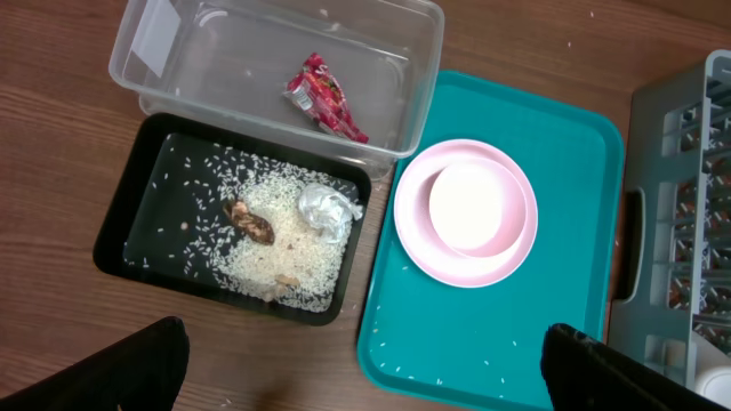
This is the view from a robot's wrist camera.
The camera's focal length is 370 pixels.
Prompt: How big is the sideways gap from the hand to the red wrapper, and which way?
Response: Left 6 cm

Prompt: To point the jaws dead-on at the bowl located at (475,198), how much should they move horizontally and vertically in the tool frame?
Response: Right 14 cm, down 13 cm

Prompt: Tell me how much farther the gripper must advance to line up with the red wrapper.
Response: 40 cm

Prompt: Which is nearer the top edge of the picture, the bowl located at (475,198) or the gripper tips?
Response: The bowl located at (475,198)

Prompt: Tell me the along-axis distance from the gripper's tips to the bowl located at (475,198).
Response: 36 cm

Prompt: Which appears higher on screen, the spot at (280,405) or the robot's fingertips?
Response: The robot's fingertips

